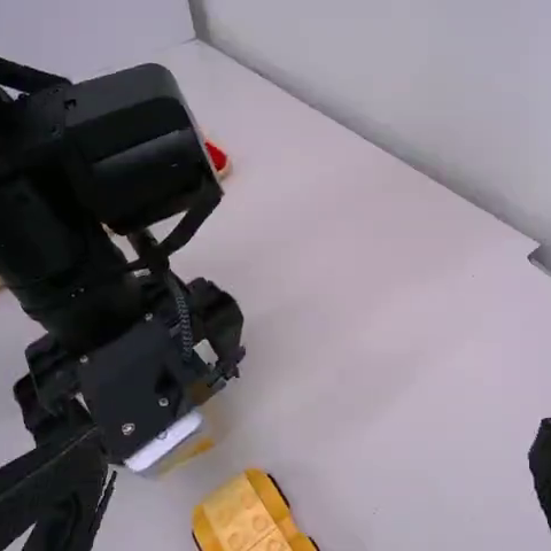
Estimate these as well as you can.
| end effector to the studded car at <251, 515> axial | 11.1 cm |
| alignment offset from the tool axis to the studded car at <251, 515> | 4.2 cm to the left, 17.4 cm down |
